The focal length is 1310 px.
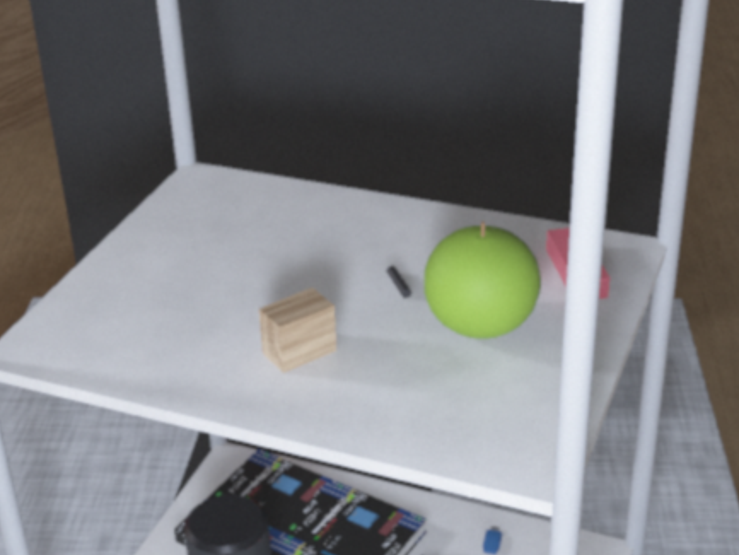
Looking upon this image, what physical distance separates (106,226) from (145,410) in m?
0.916

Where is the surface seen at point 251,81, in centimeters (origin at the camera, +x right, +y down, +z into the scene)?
(-14.4, -24.0, 159.9)

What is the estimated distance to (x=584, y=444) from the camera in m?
0.719

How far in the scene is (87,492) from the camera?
1245 millimetres

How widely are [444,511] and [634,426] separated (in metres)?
0.232

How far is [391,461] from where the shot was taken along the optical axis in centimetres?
78.7

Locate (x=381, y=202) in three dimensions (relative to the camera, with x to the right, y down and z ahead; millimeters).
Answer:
(9, -60, 1050)

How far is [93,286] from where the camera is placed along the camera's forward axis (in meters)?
0.959

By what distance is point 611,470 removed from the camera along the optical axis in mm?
1253

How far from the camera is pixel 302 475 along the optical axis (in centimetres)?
121.9

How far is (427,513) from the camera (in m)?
1.196

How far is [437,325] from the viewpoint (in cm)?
90.5

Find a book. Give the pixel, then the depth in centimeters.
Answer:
(323,533), 115.5 centimeters

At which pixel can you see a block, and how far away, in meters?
(297, 330), 0.854 meters
